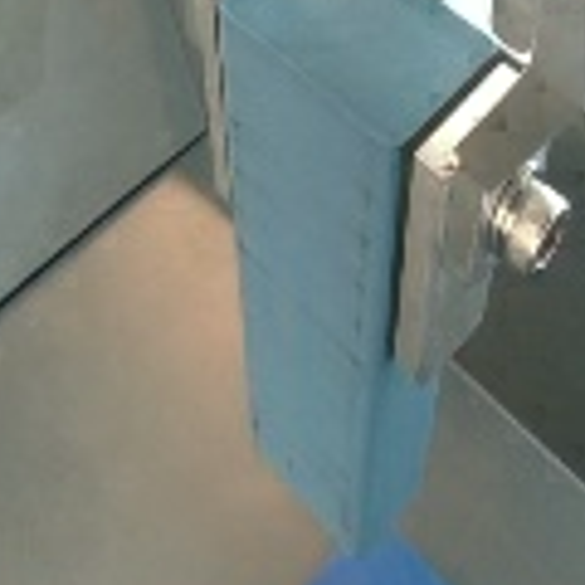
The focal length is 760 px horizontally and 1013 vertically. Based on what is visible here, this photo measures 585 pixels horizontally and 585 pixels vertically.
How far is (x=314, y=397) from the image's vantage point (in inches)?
6.30

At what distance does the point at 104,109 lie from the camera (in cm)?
58.8

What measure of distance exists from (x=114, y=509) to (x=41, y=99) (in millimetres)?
241

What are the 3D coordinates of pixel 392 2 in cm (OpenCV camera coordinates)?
(1.6, -3.4, 12.5)

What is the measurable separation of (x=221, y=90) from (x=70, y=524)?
1.201 ft

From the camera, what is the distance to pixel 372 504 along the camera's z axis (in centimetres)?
17.2

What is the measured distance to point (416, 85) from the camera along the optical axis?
4.53 inches

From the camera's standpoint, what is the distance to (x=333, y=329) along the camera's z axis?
5.63 inches

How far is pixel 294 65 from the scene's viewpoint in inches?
4.65

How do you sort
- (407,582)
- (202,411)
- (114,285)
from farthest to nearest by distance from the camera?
(114,285), (202,411), (407,582)

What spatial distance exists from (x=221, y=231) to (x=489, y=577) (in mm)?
271

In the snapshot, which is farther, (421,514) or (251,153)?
(421,514)

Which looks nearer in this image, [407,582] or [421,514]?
[407,582]

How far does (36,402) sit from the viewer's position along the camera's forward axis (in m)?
0.50

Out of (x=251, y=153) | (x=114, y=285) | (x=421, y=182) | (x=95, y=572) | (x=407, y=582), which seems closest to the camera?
(x=421, y=182)

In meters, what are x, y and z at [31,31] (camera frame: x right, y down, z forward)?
(-0.188, -0.140, 0.565)

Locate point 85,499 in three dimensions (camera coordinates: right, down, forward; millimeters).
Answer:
(-128, 96, 462)

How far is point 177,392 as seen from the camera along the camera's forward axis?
50.1cm

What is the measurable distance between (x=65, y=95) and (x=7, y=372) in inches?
6.43

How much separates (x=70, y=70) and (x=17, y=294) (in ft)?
0.43

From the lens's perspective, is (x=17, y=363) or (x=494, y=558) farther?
(x=17, y=363)

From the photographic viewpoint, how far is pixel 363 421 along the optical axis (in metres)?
0.15
